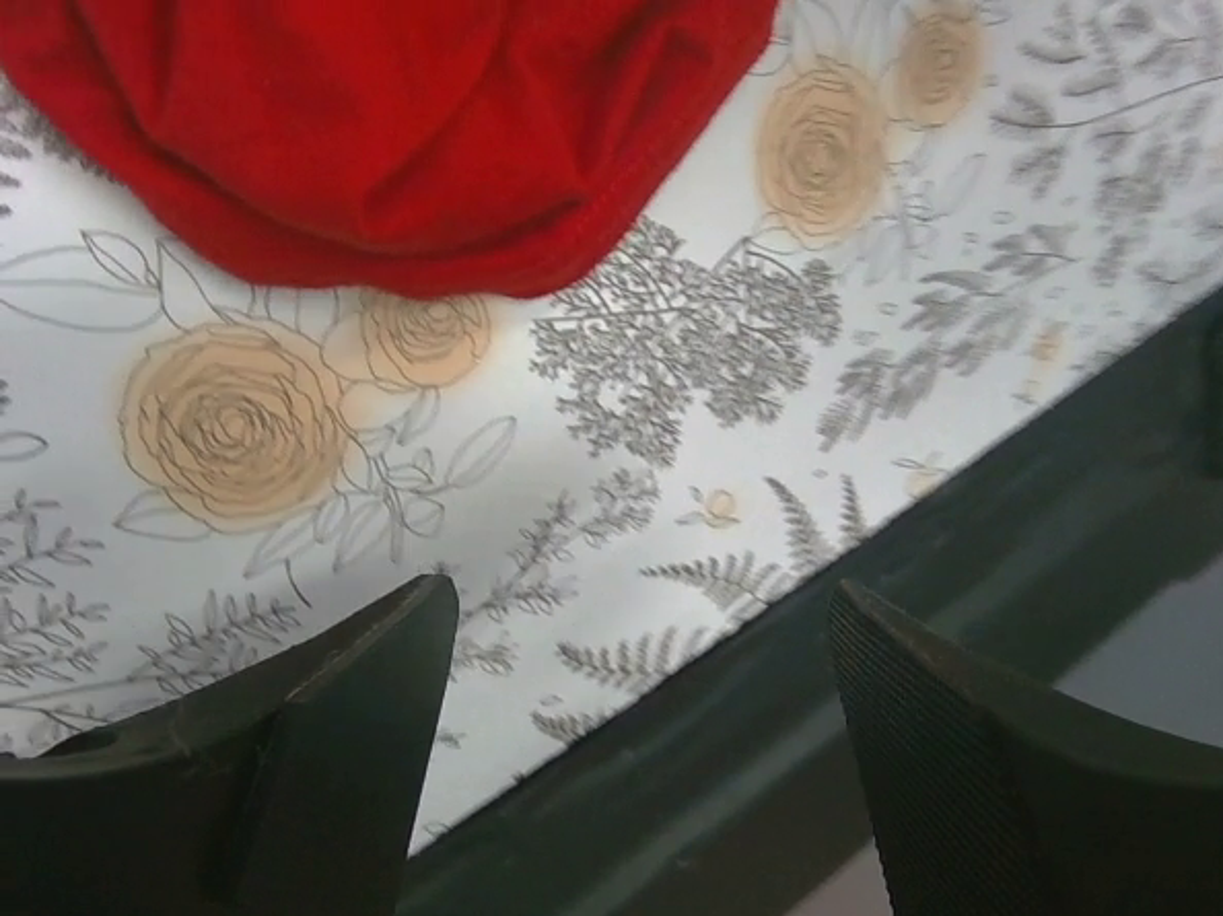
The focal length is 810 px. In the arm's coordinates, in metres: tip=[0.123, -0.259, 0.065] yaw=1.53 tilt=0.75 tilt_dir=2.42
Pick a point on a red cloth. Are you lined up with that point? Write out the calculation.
Red cloth: pixel (400, 145)
Spot straight below the gripper: (531, 521)
Gap right in the picture ~ -0.035 m
Gap up in the picture ~ 0.076 m
Picture right, in the arm's axes = (cos(yaw), sin(yaw)) = (cos(1.53), sin(1.53)) = (0.041, 0.999)
Picture up, in the arm's axes = (-sin(yaw), cos(yaw)) = (-0.999, 0.041)
Move = gap right * picture right + gap up * picture up = -0.035 * (0.041, 0.999) + 0.076 * (-0.999, 0.041) = (-0.077, -0.032) m
Target = tip + move = (0.123, -0.259) + (-0.077, -0.032) = (0.046, -0.291) m
Length of the move = sqrt((-0.077)**2 + (-0.032)**2) = 0.083 m
Lined up (within 0.02 m)? 0.083 >= 0.02, so no
